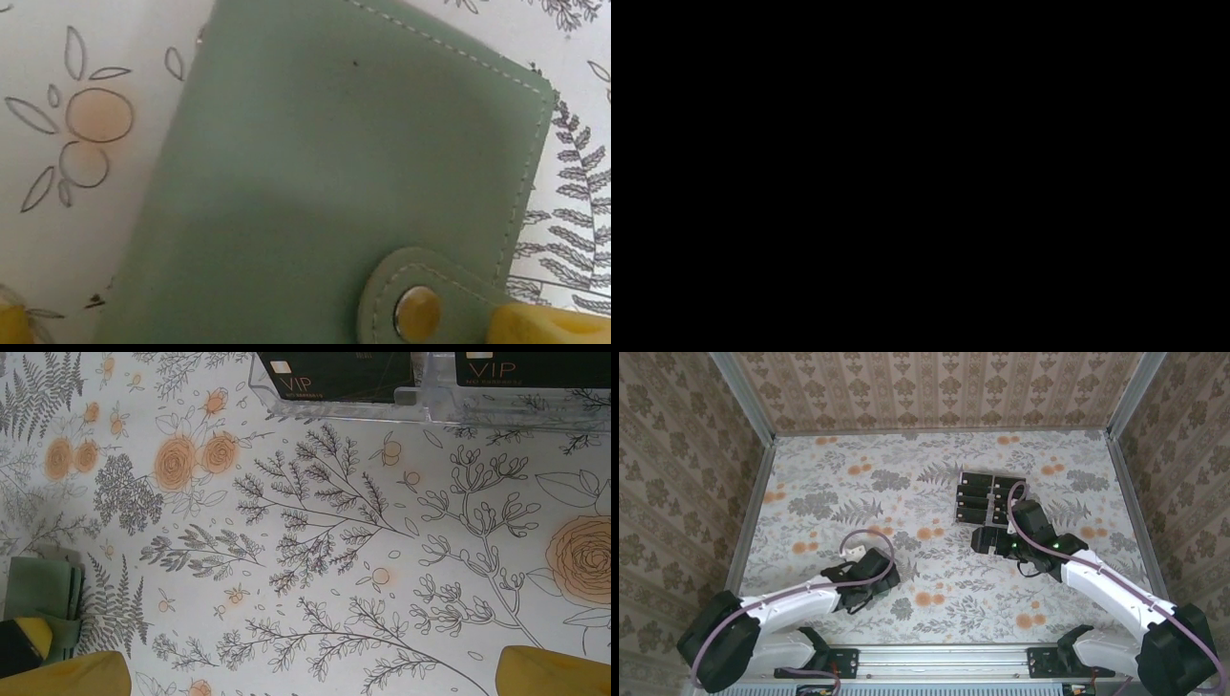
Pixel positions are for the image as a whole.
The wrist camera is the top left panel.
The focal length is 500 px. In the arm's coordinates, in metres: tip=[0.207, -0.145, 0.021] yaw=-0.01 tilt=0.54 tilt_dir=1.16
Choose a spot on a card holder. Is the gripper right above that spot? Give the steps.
Card holder: at (329, 218)
Spot straight below the gripper: (278, 324)
Gap right in the picture ≈ 0.009 m
Gap up in the picture ≈ 0.020 m
Picture right, in the arm's axes = (cos(yaw), sin(yaw)) = (cos(-0.01), sin(-0.01)) = (1.000, -0.010)
Picture up, in the arm's axes = (-sin(yaw), cos(yaw)) = (0.010, 1.000)
Move = gap right × picture right + gap up × picture up = 0.009 × (1.000, -0.010) + 0.020 × (0.010, 1.000) = (0.009, 0.020) m
Target = tip + move = (0.207, -0.145) + (0.009, 0.020) = (0.216, -0.125) m
Distance to move = √(0.009² + 0.020²) = 0.022 m
Lined up (within 0.02 m)? 0.022 ≥ 0.02, so no
